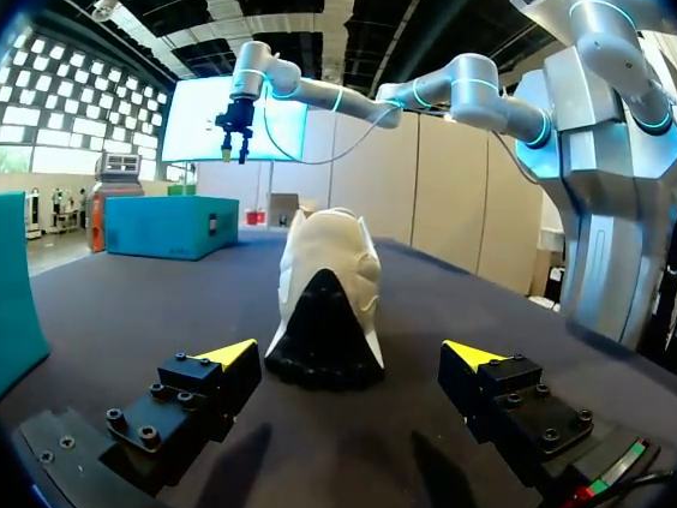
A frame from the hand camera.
open gripper how much for the white shoe seen at column 323, row 347 in millimetres? Tell me briefly.
Answer:
Maybe 70mm.
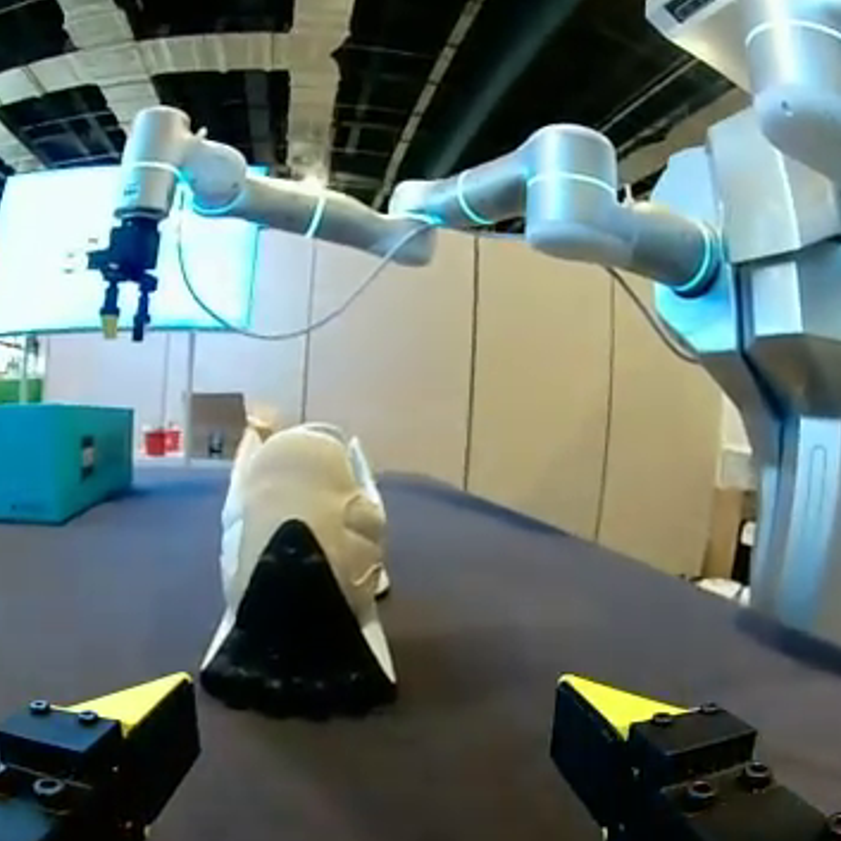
open gripper how much for the shoe seen at column 301, row 646 in millimetres? Tell me briefly.
Answer:
Maybe 75mm.
